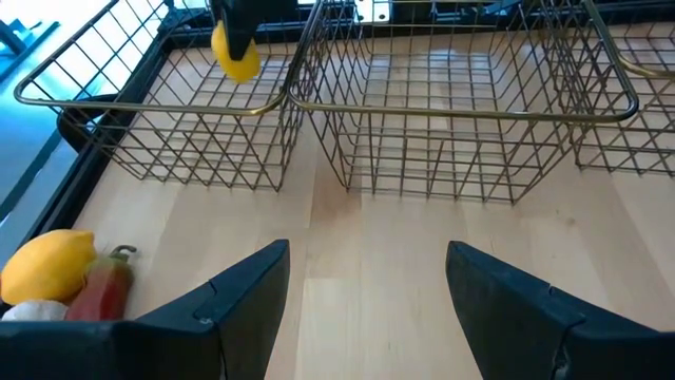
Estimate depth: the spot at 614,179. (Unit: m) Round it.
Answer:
0.31
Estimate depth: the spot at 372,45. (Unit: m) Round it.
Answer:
0.46
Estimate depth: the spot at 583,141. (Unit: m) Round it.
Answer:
0.34
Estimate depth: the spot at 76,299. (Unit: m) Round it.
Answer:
0.26
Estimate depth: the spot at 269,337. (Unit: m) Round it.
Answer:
0.09
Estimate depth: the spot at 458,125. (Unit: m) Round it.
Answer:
0.37
